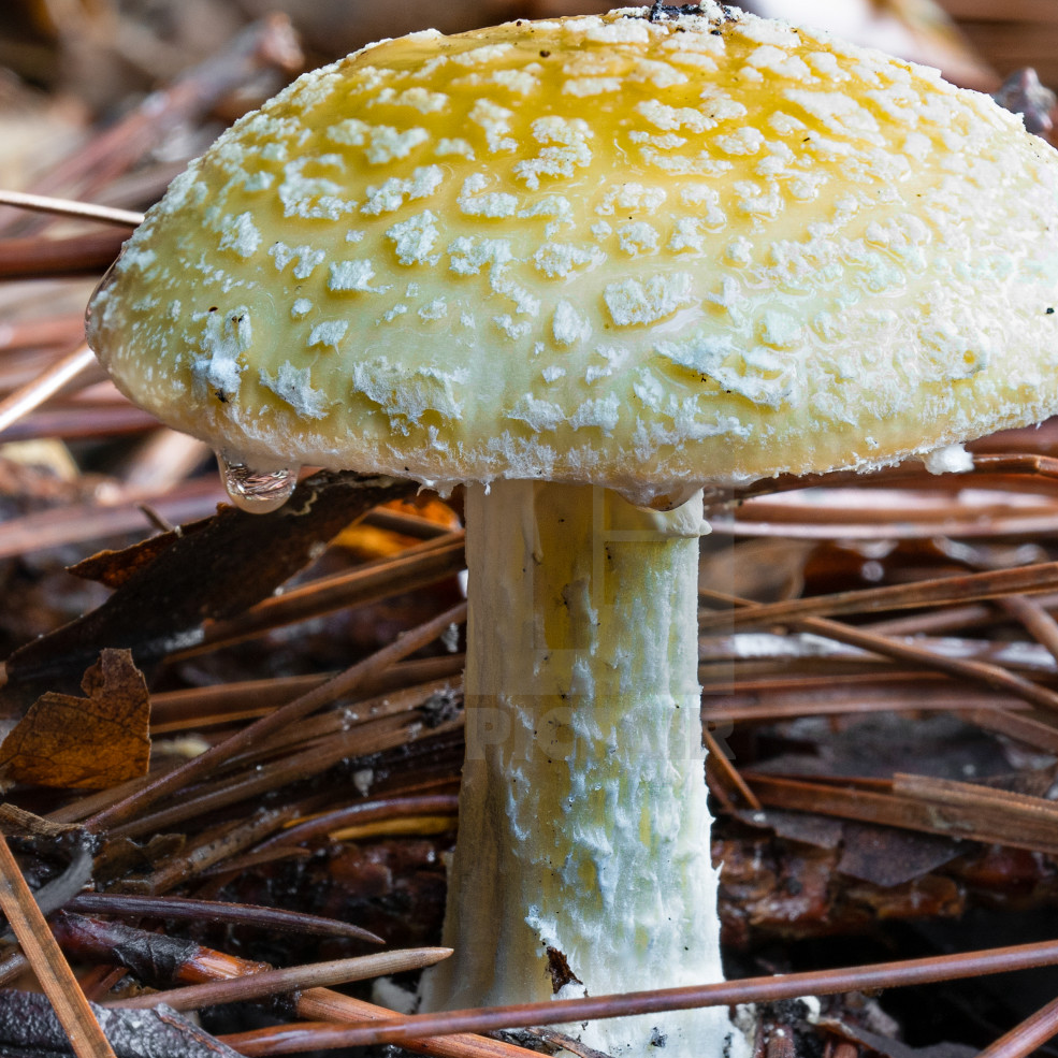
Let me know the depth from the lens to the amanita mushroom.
approximately 10.7cm

